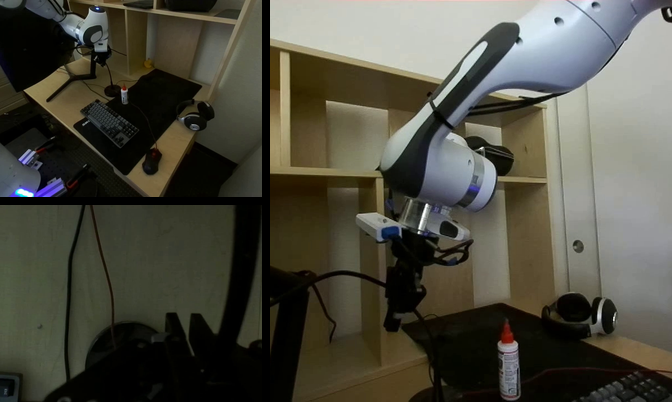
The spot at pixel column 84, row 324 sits 332 mm from the camera.
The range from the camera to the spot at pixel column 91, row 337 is 334 mm.
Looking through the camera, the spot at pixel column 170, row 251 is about 340 mm away.
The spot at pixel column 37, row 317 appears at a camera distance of 323 mm.
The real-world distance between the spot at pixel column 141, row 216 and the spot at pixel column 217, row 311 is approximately 177 mm.
